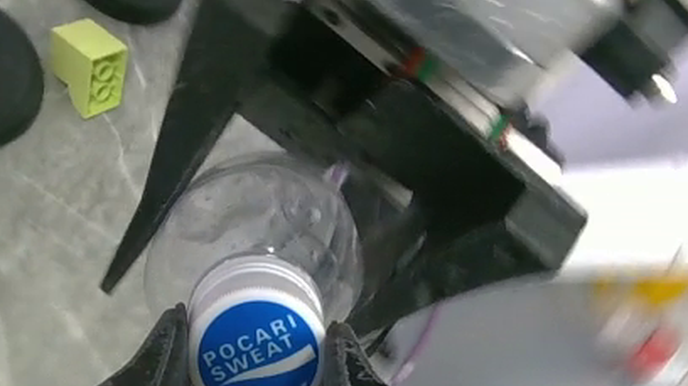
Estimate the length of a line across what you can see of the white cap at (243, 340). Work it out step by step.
Real size ~ 2.5 cm
Opposite edges: (191, 340), (321, 340)
Size in the image = 321 - 191 = 130 px
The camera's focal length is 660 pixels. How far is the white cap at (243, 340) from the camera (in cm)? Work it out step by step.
Distance = focal length * real size / size in the image = 660 * 2.5 / 130 = 12.7 cm
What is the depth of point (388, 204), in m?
0.237
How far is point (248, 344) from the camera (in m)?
0.127
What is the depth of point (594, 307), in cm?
78.5
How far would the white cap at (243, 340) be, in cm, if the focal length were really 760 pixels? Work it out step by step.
Distance = focal length * real size / size in the image = 760 * 2.5 / 130 = 14.6 cm
